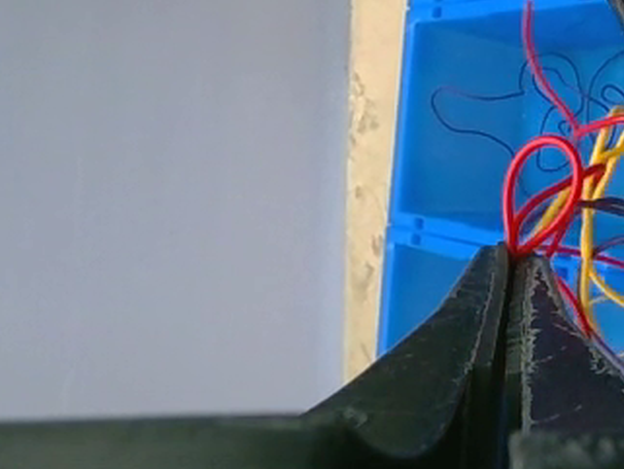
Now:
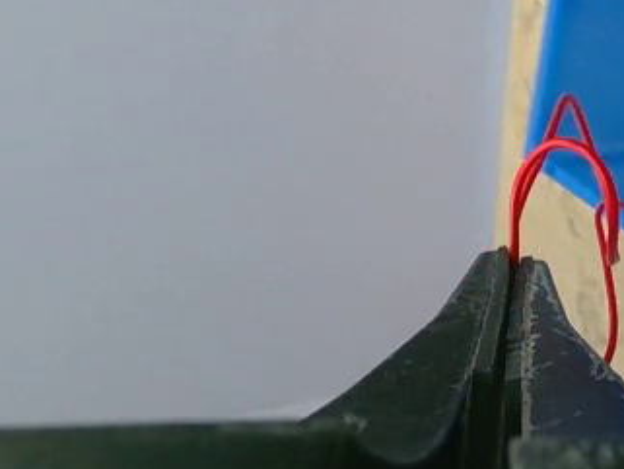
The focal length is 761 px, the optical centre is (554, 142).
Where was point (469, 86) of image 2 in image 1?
[303, 360]
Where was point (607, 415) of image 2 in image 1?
on the gripper
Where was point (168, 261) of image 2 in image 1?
out of view
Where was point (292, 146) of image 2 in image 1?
hidden
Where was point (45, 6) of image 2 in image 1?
out of view
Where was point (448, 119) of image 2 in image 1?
[281, 399]
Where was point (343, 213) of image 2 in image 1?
out of view
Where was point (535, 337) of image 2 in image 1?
on the gripper
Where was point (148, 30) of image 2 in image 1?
out of view
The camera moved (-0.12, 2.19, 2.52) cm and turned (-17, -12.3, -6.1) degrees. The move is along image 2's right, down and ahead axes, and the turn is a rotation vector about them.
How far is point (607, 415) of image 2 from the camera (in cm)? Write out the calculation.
In image 1: it moves with the camera, so can't triangulate
Depth by eye ≈ 7.4 cm
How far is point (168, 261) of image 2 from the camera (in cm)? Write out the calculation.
In image 1: out of view, so can't triangulate
Depth by eye ≈ 70.2 cm
